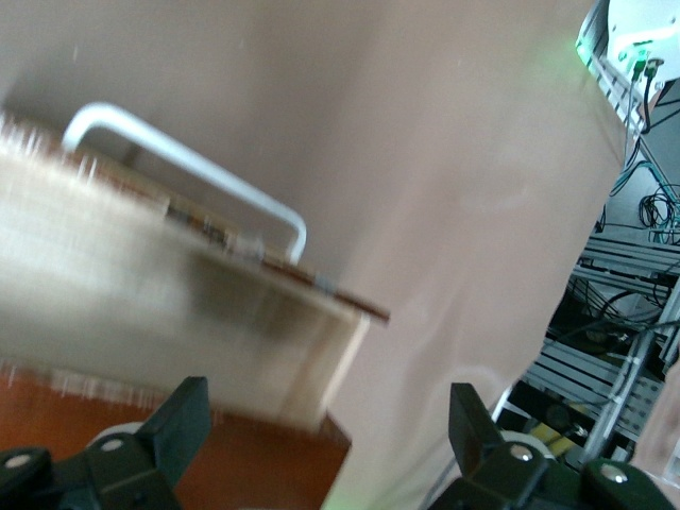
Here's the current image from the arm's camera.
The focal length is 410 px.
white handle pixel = 192,171
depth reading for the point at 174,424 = 5 in.
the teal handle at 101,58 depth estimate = Not found.
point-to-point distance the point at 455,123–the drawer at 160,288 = 17 in.
